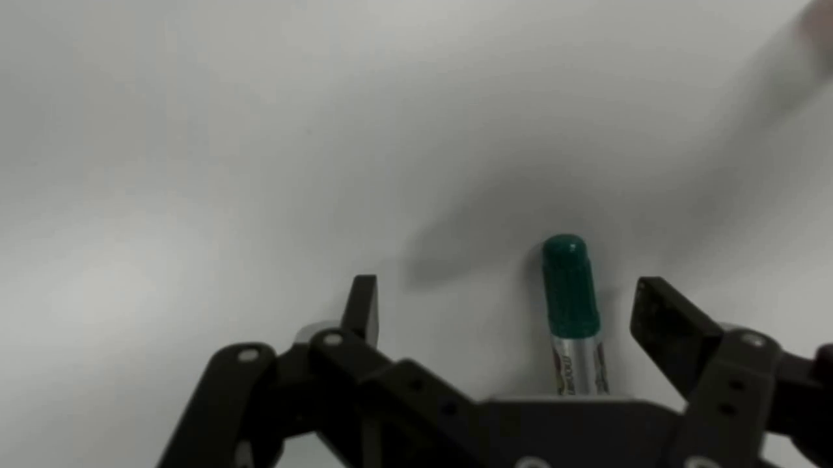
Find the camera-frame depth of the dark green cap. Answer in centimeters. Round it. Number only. 16
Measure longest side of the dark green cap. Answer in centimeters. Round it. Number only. 4
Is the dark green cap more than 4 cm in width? No.
